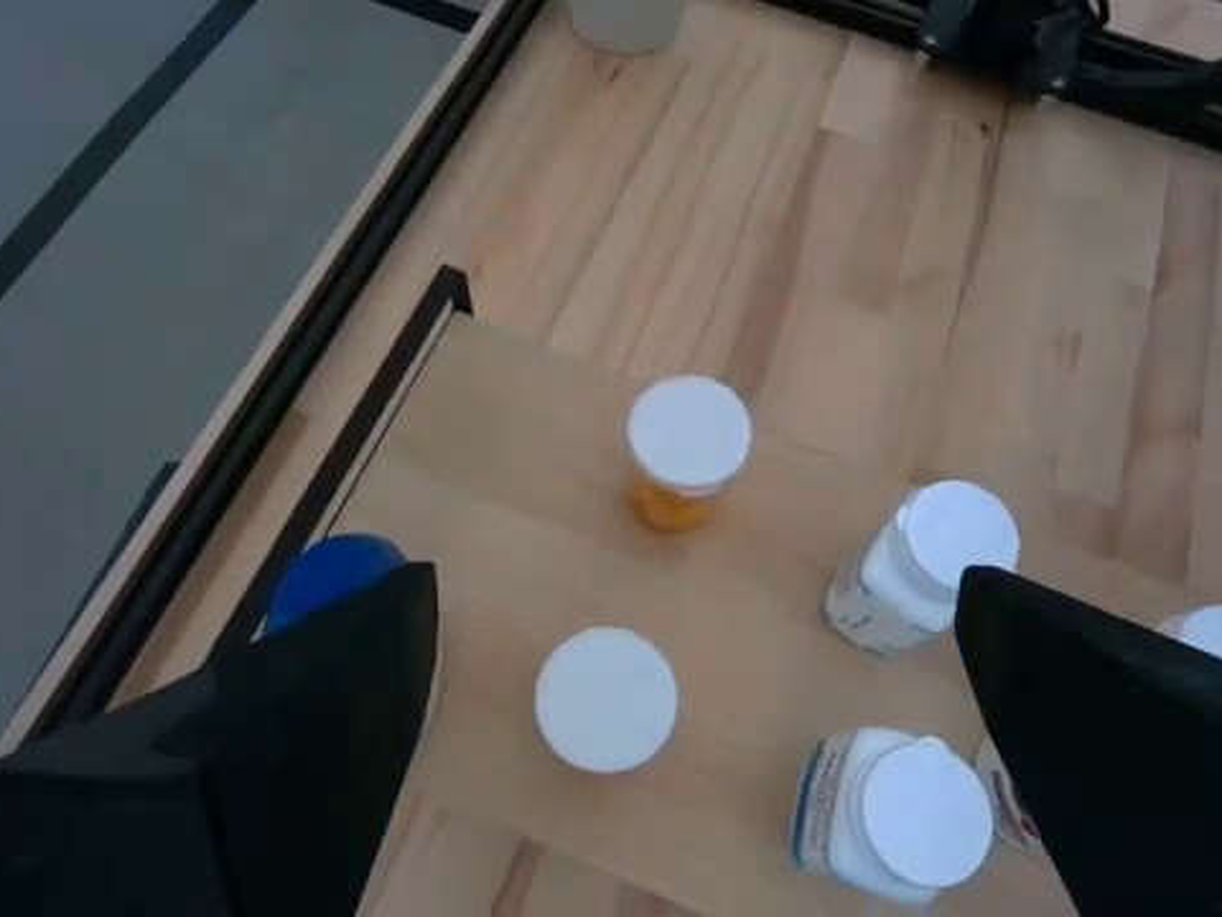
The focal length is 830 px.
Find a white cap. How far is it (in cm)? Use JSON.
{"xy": [609, 689], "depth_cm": 26.2}
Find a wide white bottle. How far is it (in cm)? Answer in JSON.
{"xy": [948, 533], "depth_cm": 28.1}
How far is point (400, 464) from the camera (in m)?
0.356
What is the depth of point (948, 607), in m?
0.286
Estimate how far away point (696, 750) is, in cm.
32.0
